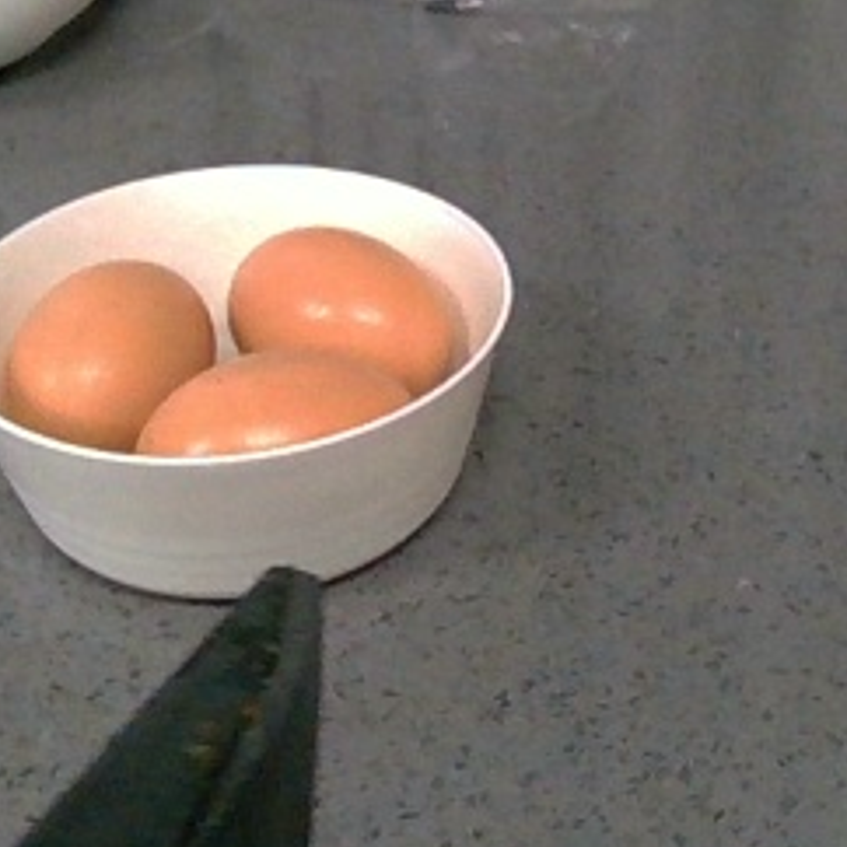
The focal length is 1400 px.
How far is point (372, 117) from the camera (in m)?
0.49
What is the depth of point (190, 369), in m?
0.30
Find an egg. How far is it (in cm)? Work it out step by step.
Pixel: (288, 397)
Endpoints: (144, 425), (391, 375)
Size in pixels = √((391 − 144)² + (425 − 375)²) = 252 px
Actual size ≈ 4.9 cm
Depth = focal length × actual size / size in pixels = 1400 × 4.9 / 252 = 27.2 cm
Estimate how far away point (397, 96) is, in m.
0.50
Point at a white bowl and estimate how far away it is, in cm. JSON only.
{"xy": [162, 523], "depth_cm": 25.4}
